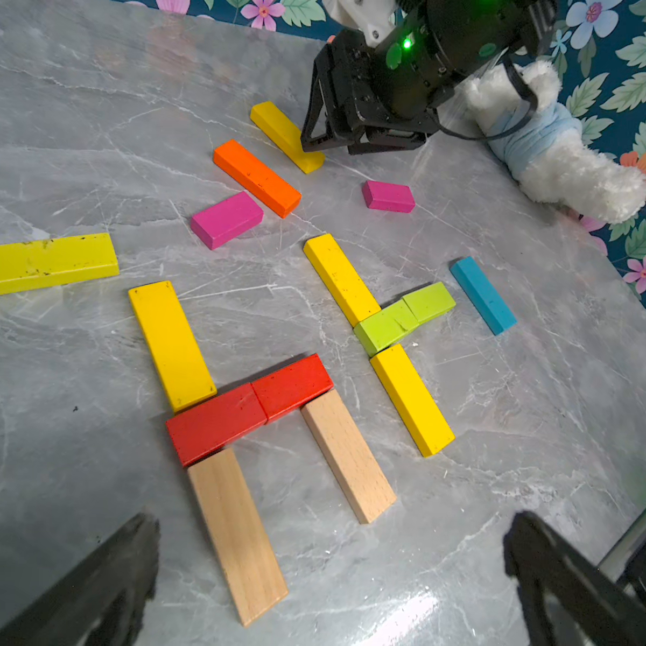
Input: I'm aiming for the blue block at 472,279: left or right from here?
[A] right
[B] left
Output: A
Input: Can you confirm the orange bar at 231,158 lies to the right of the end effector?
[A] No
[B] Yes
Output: A
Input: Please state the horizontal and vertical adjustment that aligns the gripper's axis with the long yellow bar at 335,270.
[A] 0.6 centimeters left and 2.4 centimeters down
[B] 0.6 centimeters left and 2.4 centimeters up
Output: A
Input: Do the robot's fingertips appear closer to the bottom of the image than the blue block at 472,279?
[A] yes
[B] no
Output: A
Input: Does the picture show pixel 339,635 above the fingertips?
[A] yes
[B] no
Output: B
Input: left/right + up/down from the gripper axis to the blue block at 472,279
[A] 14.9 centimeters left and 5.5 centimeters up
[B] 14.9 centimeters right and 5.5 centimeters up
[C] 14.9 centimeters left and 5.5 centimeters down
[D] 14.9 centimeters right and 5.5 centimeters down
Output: D
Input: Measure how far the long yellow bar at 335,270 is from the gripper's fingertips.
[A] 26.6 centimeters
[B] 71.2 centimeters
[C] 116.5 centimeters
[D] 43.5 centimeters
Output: A
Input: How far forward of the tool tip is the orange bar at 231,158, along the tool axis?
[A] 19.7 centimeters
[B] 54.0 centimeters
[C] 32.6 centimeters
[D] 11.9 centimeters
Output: C
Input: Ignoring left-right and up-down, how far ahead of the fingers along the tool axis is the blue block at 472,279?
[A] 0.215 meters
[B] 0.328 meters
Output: B
